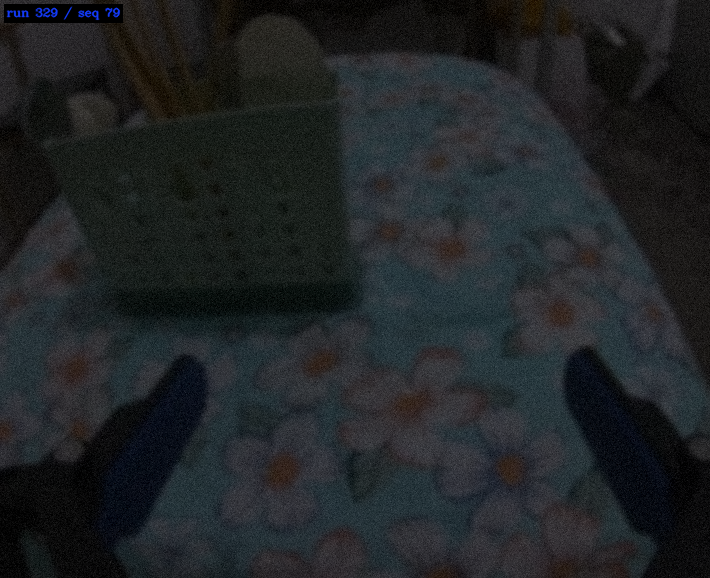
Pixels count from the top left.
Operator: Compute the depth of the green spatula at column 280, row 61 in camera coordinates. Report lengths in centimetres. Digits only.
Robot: 22.3
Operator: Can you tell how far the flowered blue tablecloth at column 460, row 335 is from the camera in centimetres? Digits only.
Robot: 26.8
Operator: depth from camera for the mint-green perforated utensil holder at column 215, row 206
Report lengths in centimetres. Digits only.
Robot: 24.1
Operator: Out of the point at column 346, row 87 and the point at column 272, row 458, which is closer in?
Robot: point at column 272, row 458
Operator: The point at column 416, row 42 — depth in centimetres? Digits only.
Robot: 127.9
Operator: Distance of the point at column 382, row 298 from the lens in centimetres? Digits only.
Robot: 29.7
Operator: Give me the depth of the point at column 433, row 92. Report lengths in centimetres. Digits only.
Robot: 52.2
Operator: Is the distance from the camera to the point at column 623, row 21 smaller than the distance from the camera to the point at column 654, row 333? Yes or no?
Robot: no
